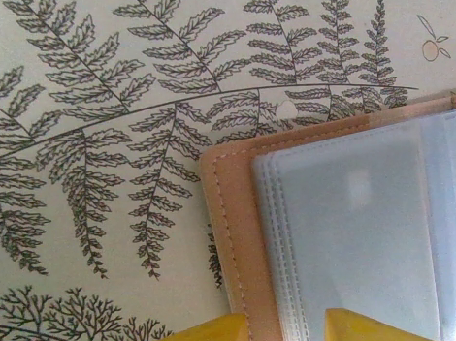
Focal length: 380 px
Q: If this photo were mirrored left to right, would the part of the card holder seen at <403, 224> end up on the left half?
a: no
b: yes
A: b
Q: A person stands in front of the camera, facing it. Which of their hands, right or left, is farther from the card holder seen at <403, 224>?
a: right
b: left
A: a
